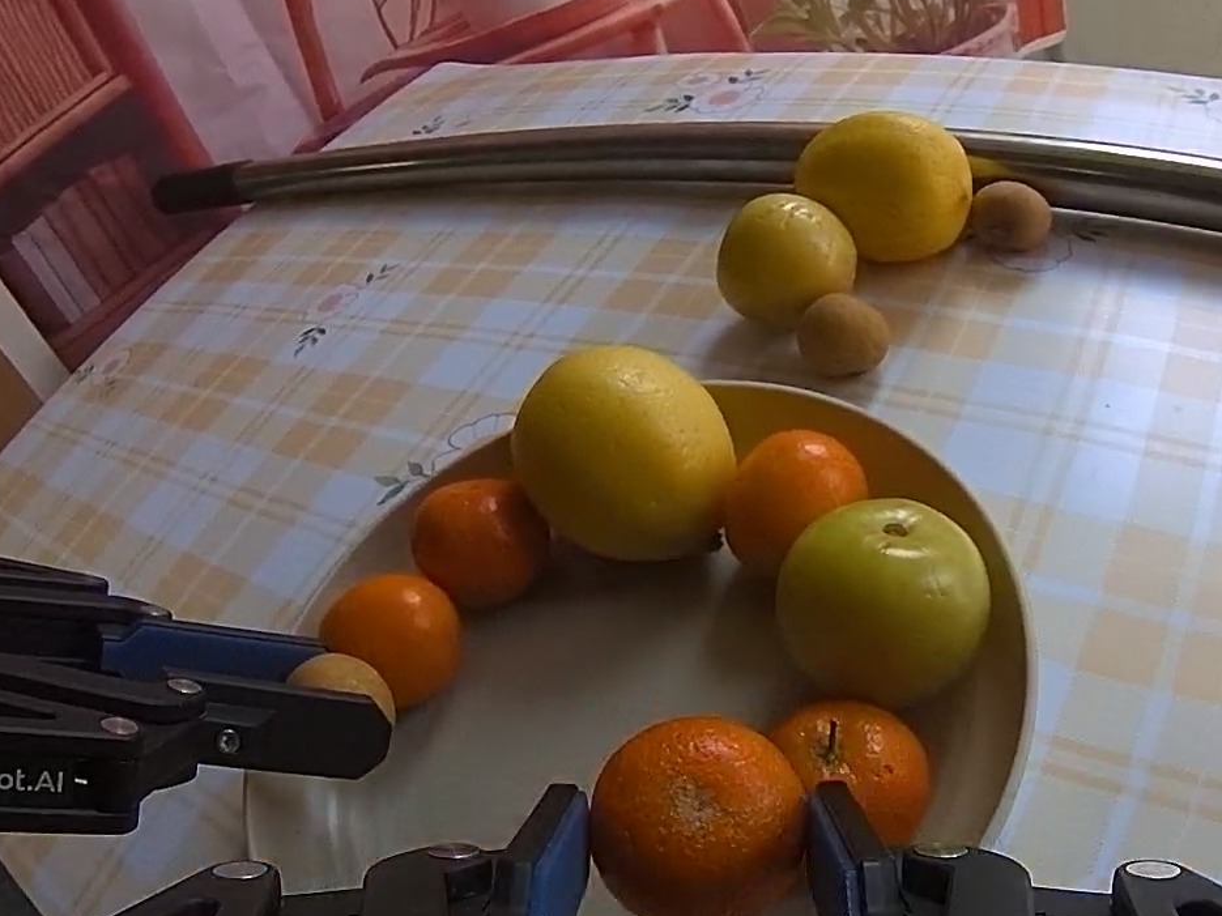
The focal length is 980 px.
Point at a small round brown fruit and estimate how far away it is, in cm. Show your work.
Location: (841, 335)
Edges: (797, 335), (888, 335)
Apparent size = 888 − 797 = 91 px
Physical size ≈ 2.8 cm
Distance from the camera = focal length × physical size ÷ apparent size = 980 × 2.8 ÷ 91 = 30.2 cm
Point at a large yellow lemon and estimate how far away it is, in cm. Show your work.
Location: (622, 447)
Edges: (514, 423), (729, 482)
Apparent size = √((729 − 514)² + (482 − 423)²) = 223 px
Physical size ≈ 5.9 cm
Distance from the camera = focal length × physical size ÷ apparent size = 980 × 5.9 ÷ 223 = 25.9 cm
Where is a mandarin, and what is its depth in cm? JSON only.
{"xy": [694, 806], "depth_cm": 13.1}
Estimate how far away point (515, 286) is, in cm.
39.8
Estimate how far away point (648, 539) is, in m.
0.246
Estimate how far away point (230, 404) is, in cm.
40.7
